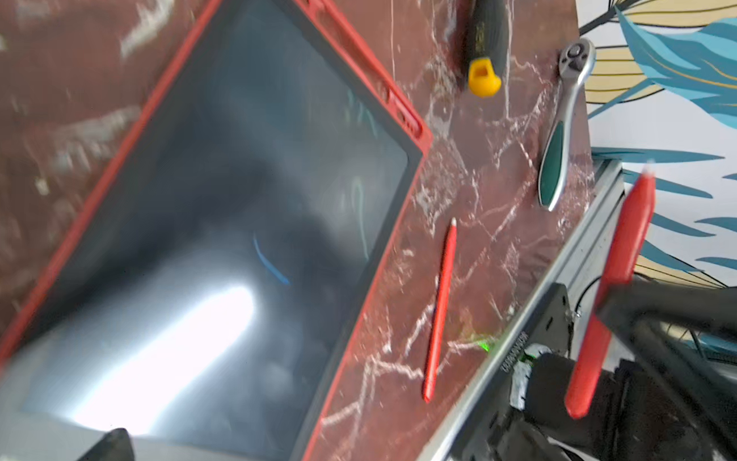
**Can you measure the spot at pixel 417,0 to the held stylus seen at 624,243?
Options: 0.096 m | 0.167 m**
0.167 m

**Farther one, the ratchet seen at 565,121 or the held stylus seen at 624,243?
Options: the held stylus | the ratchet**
the ratchet

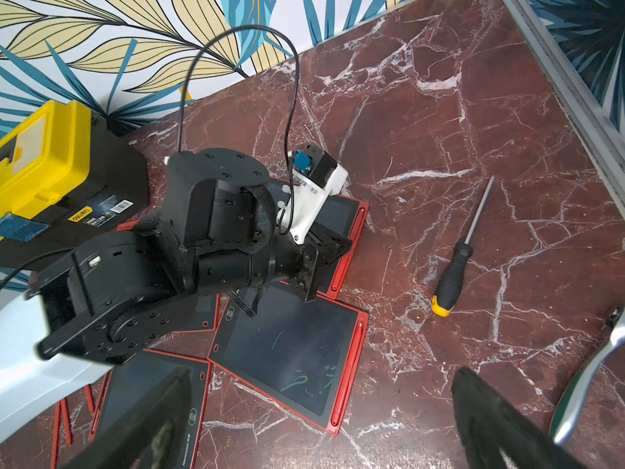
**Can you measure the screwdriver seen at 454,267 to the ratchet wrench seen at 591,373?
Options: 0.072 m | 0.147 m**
0.147 m

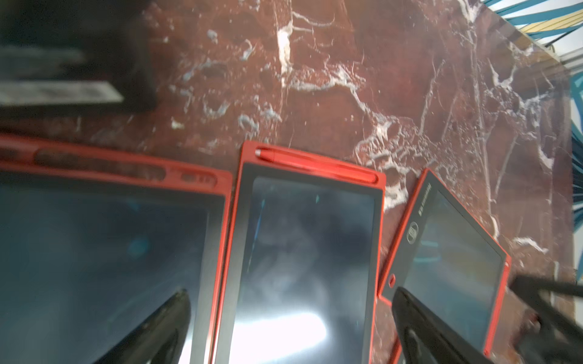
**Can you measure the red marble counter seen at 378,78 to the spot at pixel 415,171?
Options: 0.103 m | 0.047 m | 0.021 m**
0.103 m

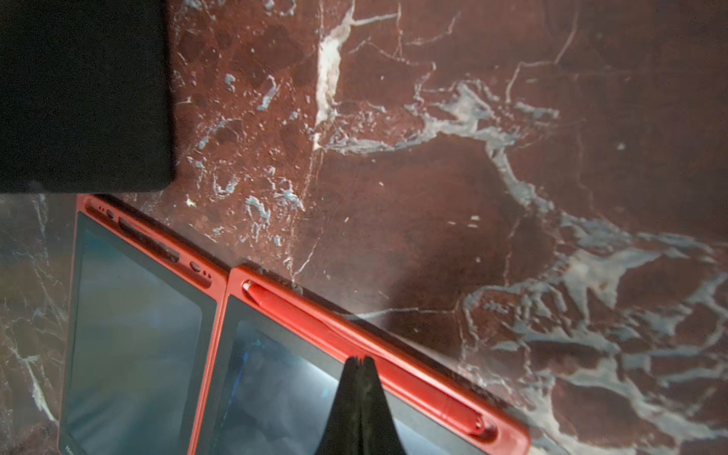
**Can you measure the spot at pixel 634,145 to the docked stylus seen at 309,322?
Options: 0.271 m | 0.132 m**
0.132 m

